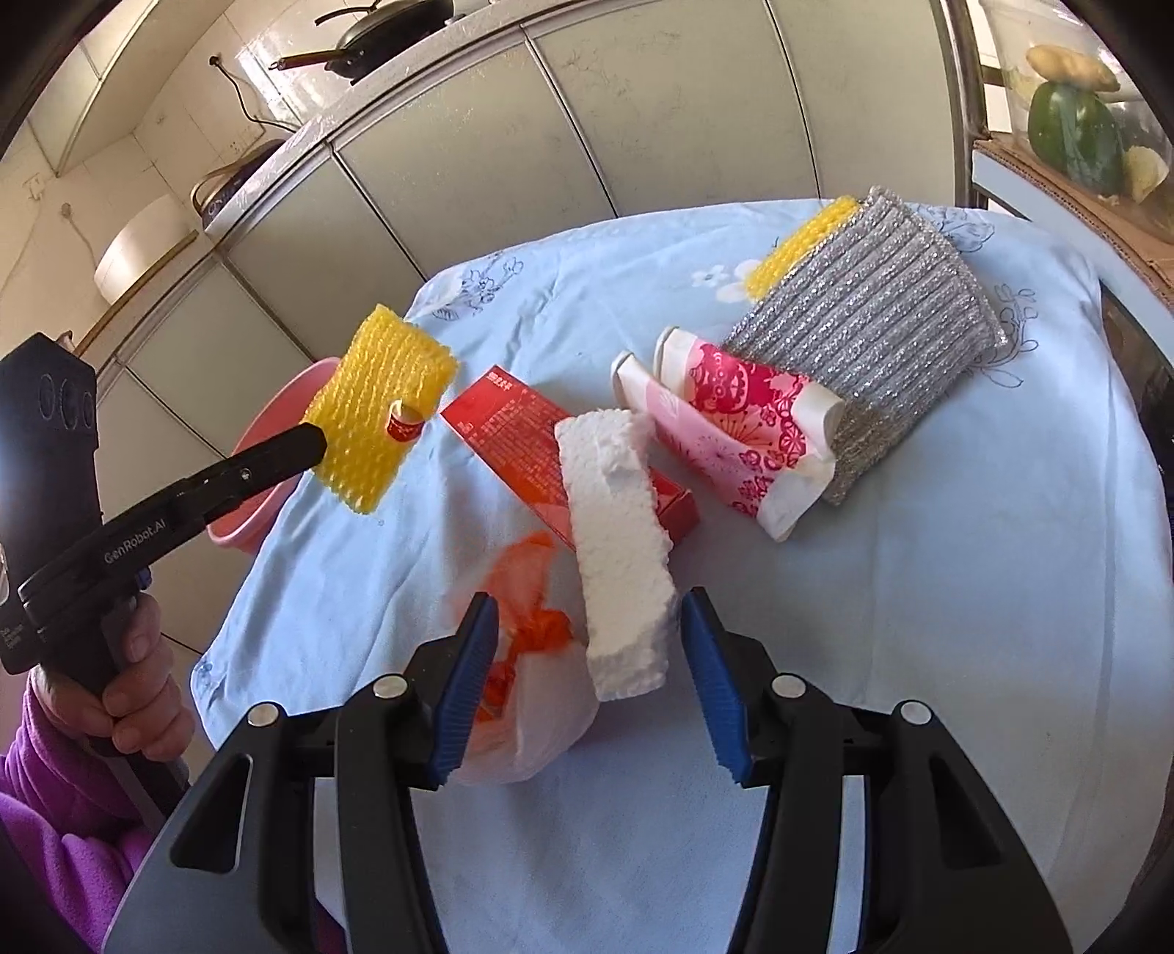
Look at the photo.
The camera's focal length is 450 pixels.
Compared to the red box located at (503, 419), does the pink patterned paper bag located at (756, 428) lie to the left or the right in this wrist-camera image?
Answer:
Right.
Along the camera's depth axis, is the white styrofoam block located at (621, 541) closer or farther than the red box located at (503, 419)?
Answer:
Closer.
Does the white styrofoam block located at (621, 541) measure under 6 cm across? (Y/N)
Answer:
Y.
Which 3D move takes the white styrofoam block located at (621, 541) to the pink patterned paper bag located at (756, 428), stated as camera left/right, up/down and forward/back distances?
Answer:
Right: 4.7 cm, up: 3.5 cm and forward: 1.8 cm.
